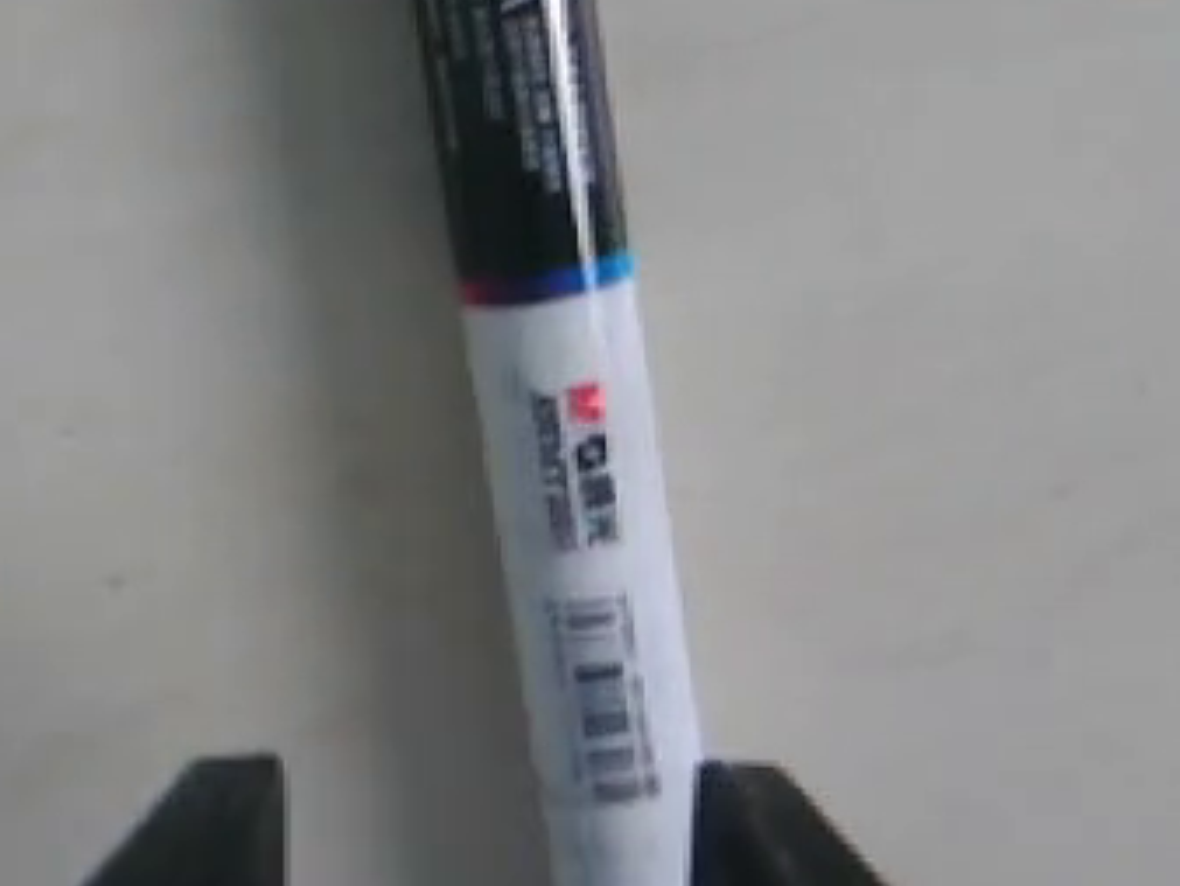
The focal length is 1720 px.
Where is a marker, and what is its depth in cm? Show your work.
Position in the image: (575, 492)
Endpoints: (467, 355), (640, 330)
Span in pixels = √((640 − 467)² + (355 − 330)²) = 175 px
True span ≈ 1.5 cm
Depth = focal length × true span ÷ span in pixels = 1720 × 1.5 ÷ 175 = 14.7 cm
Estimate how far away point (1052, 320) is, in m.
0.15
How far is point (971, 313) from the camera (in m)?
0.15
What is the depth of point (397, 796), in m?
0.16
